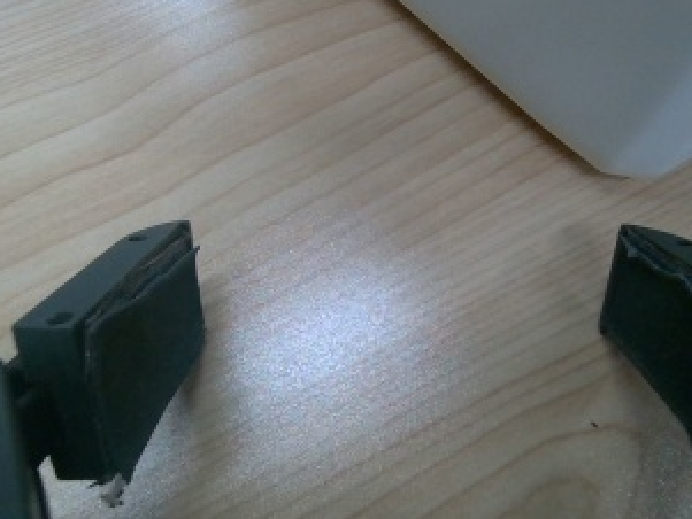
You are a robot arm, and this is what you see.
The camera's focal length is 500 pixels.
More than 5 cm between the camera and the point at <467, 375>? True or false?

True

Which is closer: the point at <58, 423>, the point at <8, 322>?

The point at <58, 423>.

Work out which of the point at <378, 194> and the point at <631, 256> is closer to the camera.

Looks like the point at <631, 256>.

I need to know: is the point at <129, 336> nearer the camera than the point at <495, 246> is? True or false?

True

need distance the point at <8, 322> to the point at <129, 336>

Close to 5.1 cm.

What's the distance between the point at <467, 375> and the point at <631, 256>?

Roughly 3.7 cm in a straight line.

